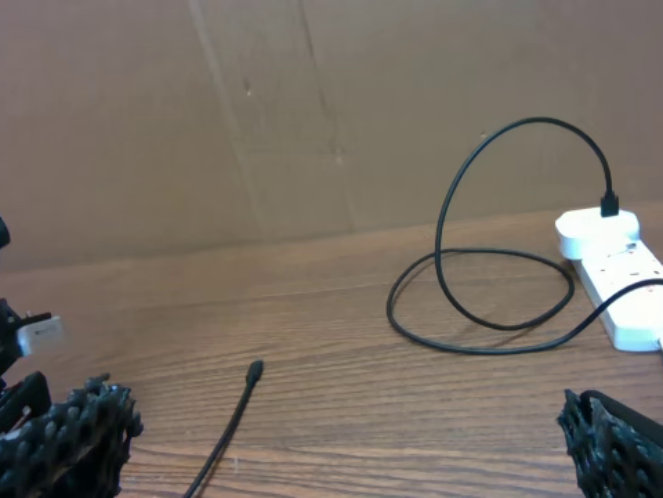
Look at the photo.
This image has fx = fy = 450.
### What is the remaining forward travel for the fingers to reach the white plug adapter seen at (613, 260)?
288 millimetres

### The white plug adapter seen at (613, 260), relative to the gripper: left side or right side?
Right

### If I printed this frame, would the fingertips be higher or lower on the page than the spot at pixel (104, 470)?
Higher

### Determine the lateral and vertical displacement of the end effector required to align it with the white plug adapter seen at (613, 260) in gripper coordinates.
Right: 228 millimetres, down: 106 millimetres

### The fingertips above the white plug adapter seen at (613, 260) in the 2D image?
No

